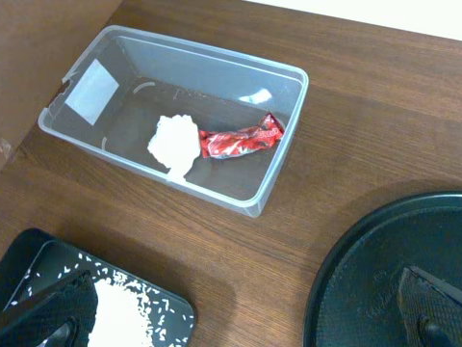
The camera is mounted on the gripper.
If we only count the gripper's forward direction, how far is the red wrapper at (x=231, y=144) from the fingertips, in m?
0.336
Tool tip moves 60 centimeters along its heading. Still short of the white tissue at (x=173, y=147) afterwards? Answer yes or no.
No
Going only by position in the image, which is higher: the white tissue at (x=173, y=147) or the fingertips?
The white tissue at (x=173, y=147)
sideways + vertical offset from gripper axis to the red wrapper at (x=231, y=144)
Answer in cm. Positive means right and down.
(-2.6, 8.0)
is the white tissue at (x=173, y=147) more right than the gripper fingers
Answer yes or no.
No
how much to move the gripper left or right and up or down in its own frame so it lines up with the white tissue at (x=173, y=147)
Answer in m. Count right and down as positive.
(-0.109, 0.089)
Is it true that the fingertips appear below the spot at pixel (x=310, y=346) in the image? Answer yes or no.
No
